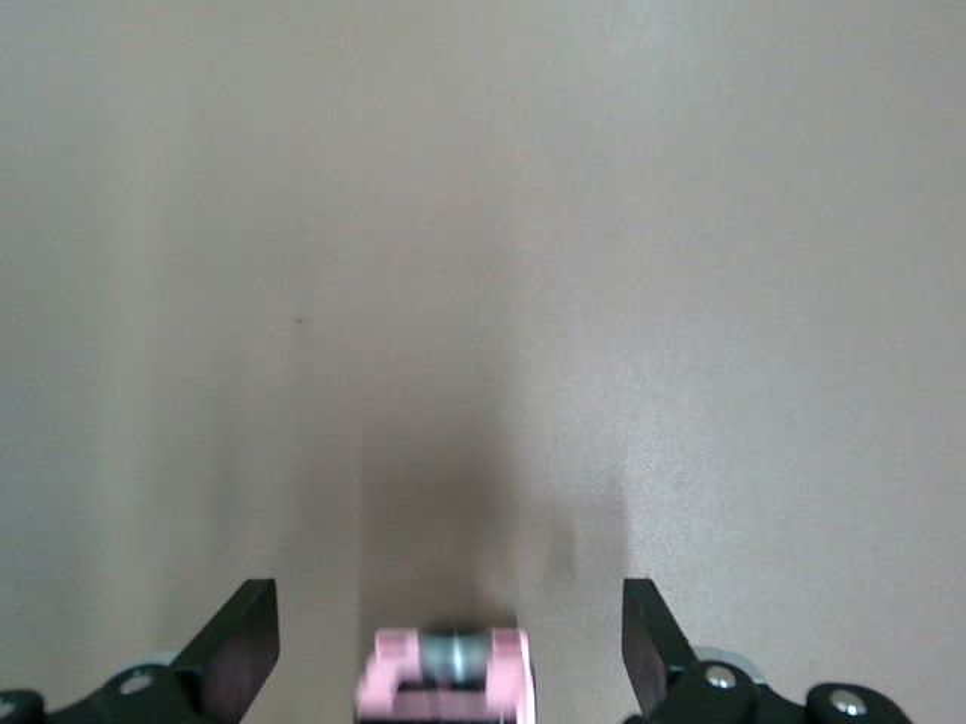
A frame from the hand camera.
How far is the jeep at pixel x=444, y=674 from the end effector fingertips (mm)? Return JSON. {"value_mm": 26}
